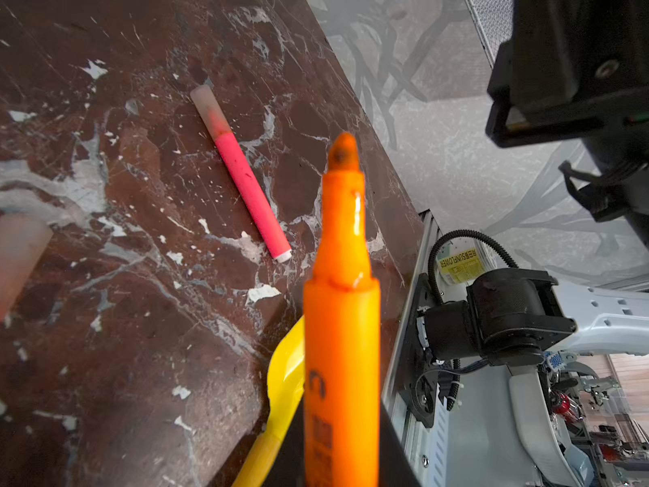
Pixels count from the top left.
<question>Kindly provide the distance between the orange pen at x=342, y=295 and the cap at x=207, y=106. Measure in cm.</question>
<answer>20.8cm</answer>
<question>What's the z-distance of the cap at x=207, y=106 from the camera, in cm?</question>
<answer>20.6cm</answer>
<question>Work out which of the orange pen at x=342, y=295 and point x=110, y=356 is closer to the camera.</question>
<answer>the orange pen at x=342, y=295</answer>
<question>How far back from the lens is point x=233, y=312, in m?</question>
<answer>0.179m</answer>
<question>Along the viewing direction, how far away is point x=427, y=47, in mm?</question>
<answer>477mm</answer>
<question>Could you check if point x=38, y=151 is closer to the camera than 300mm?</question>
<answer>yep</answer>
